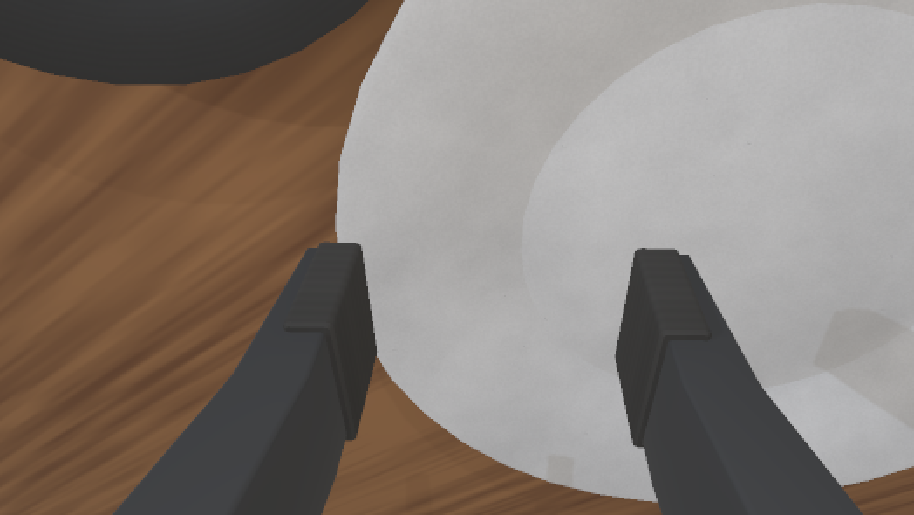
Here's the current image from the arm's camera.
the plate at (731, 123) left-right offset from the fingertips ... Right 6 cm.
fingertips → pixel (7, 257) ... 19 cm.
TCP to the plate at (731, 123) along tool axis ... 7 cm.
